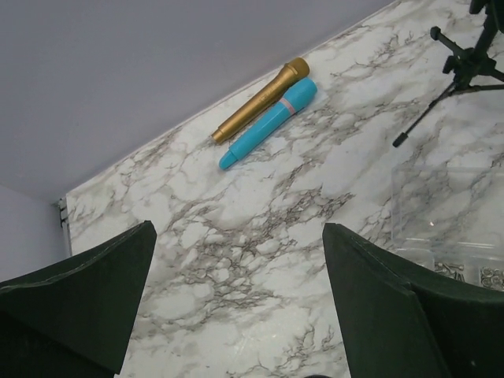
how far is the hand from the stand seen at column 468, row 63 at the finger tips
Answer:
375 mm
